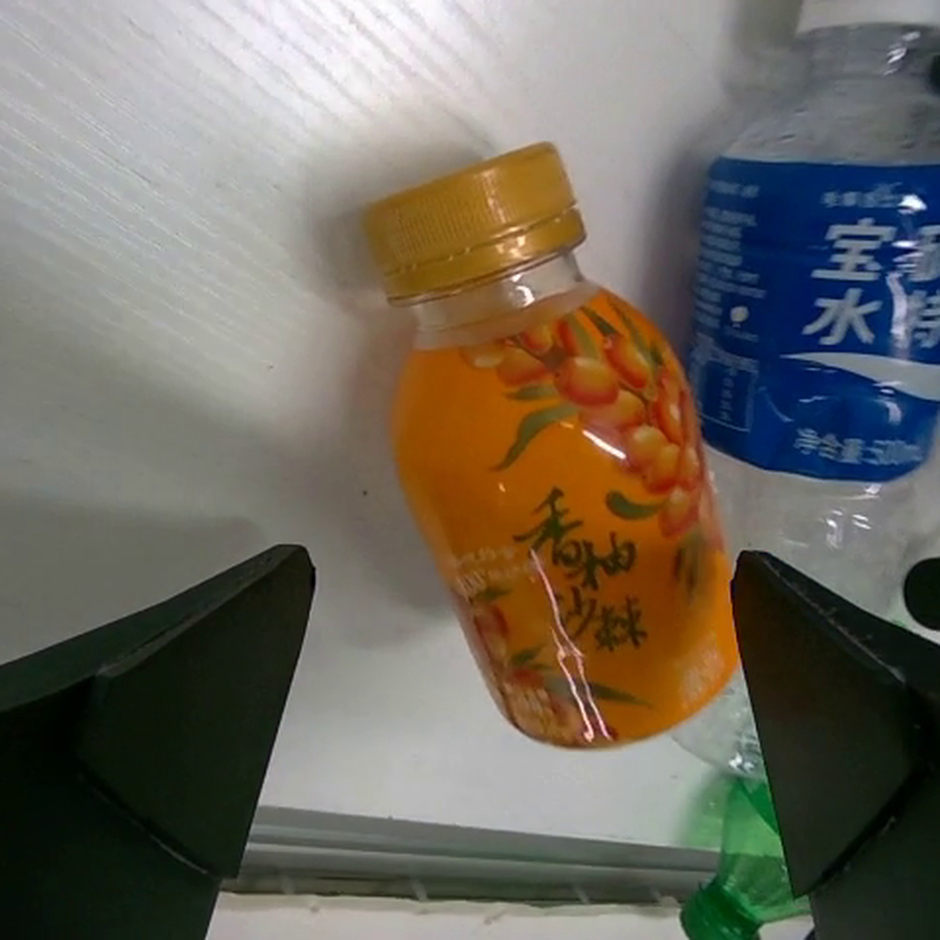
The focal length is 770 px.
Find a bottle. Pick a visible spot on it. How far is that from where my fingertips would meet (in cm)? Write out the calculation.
Where the fingertips would meet: at (517, 564), depth ≈ 14.9 cm
Bottle: at (549, 455), depth ≈ 13.4 cm
Ahead = object depth - fingertip depth = 13.4 - 14.9 = -1.5 cm
Right of the fingertips ≈ 0.6 cm
Down from the fingertips ≈ -2.1 cm
Total distance = √(ahead² + right² + down²) = √((-1.5)² + 0.6² + (-2.1)²) = 2.6 cm
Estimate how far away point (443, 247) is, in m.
0.133
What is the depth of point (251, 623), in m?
0.122
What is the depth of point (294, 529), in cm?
17.9
